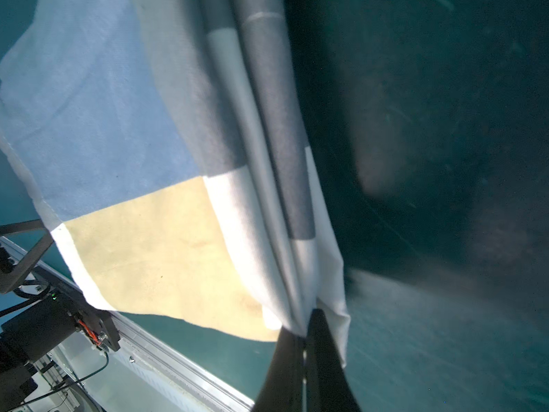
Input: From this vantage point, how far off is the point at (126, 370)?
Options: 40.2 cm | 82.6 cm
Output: 40.2 cm
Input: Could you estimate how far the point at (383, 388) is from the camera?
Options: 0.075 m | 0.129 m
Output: 0.129 m
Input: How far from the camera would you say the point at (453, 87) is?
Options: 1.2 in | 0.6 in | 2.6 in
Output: 2.6 in
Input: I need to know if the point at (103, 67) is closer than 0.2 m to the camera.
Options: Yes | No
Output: Yes
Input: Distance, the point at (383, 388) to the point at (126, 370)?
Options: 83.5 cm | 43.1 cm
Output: 43.1 cm
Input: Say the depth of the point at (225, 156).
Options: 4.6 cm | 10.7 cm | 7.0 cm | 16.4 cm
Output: 7.0 cm
